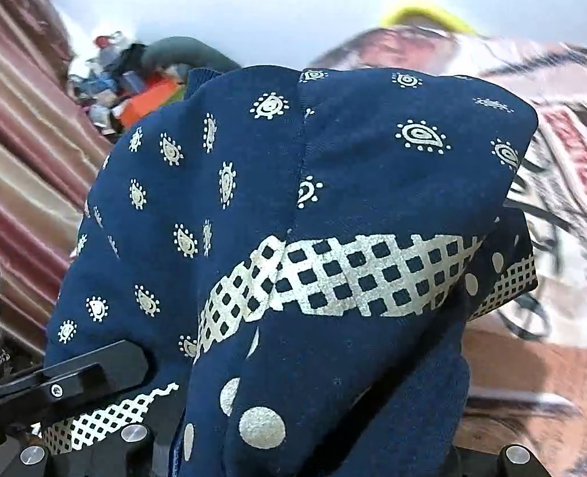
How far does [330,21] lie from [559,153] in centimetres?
127.6

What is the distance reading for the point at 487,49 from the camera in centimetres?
49.2

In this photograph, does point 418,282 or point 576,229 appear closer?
point 418,282

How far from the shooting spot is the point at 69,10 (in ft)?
4.745

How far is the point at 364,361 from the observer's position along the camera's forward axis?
0.213ft

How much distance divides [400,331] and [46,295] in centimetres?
180.3

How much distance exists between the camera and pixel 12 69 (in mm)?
1223

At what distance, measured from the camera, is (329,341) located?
0.217ft

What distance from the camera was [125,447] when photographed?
0.068 m

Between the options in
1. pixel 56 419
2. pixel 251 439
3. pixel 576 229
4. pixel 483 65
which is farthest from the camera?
pixel 483 65

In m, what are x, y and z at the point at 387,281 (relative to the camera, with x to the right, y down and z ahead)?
(0.019, 0.008, 0.068)

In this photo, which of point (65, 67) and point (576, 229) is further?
point (65, 67)

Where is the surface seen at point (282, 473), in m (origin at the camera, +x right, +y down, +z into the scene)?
(-0.002, 0.047, 0.060)

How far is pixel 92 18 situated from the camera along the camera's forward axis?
4.889 ft

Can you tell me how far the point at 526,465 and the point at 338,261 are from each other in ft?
0.227

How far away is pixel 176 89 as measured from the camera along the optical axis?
4.724ft

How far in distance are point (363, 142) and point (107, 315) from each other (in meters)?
0.114

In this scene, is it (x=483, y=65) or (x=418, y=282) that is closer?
(x=418, y=282)

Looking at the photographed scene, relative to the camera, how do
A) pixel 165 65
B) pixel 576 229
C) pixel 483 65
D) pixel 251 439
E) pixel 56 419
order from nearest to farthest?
pixel 251 439 → pixel 56 419 → pixel 576 229 → pixel 483 65 → pixel 165 65

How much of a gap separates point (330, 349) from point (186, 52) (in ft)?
5.370

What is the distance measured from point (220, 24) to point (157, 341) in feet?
5.556

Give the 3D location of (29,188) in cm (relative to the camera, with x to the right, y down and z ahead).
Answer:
(-126.5, -27.9, 135.2)

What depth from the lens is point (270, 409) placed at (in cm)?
6.2
